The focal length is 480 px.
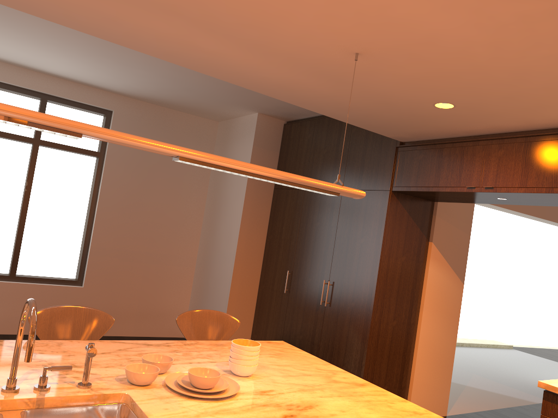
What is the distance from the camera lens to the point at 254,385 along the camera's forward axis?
2.13 metres

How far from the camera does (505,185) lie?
3.51 metres

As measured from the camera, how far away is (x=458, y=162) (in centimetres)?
388

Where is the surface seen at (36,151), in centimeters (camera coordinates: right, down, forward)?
(-281, -67, 561)

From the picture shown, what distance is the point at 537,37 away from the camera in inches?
81.8

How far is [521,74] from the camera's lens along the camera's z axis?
249cm

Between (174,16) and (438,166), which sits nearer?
(174,16)

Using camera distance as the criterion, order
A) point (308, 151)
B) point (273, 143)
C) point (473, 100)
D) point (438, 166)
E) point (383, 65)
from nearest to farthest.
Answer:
point (383, 65) → point (473, 100) → point (438, 166) → point (308, 151) → point (273, 143)

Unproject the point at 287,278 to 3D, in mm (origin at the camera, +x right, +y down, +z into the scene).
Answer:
(102, 795, 5485)

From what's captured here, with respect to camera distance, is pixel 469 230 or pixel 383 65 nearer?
pixel 383 65

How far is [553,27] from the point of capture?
1971 millimetres

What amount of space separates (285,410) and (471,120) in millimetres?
2479

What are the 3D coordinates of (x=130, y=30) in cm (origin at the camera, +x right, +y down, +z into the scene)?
(-83, -100, 272)

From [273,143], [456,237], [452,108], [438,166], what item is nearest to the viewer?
[452,108]

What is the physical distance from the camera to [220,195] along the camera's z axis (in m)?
6.33

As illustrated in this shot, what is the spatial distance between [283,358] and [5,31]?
3807mm

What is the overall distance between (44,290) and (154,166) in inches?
77.8

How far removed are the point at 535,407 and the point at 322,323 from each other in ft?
9.93

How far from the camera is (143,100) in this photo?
20.2 feet

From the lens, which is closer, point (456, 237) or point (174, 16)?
point (174, 16)

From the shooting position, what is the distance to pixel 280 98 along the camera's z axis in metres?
3.61

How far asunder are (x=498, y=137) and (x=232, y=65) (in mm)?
2045

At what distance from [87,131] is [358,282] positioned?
10.8ft
